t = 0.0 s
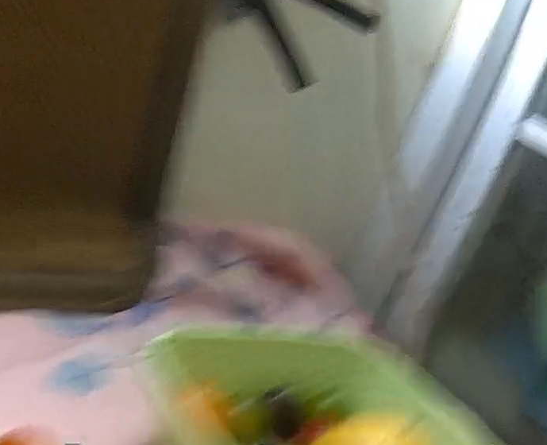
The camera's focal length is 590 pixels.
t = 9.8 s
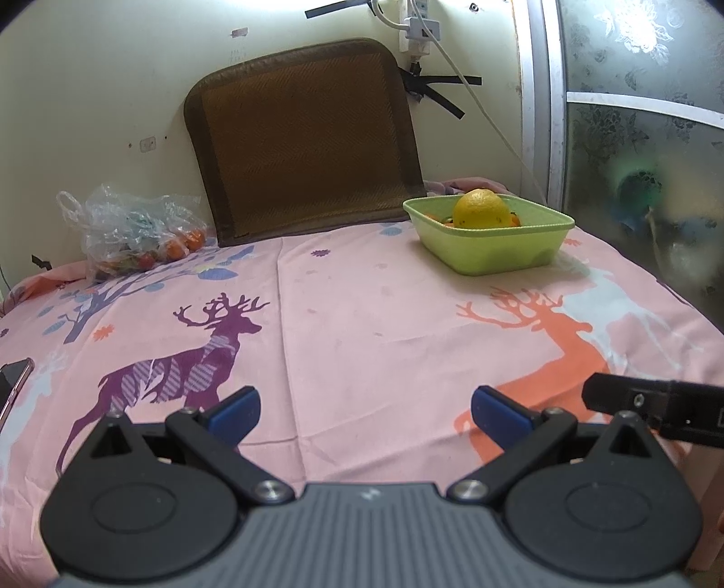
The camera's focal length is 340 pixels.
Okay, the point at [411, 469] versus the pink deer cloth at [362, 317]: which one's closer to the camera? The point at [411, 469]
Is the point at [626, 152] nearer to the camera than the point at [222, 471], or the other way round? The point at [222, 471]
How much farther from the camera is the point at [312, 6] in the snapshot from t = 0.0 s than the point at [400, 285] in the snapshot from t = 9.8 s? 15.5 centimeters
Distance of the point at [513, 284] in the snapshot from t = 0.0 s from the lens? 56.5 centimeters
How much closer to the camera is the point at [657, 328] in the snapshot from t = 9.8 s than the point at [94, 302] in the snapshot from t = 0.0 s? 15.1 centimeters
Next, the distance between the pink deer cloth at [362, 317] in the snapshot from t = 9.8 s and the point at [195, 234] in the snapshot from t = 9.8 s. 41.6 centimeters
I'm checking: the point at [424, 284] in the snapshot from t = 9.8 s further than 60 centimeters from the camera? No
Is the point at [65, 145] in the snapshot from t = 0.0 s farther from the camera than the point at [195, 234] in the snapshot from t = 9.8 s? No
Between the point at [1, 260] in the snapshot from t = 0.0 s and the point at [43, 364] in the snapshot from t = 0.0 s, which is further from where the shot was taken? The point at [1, 260] in the snapshot from t = 0.0 s
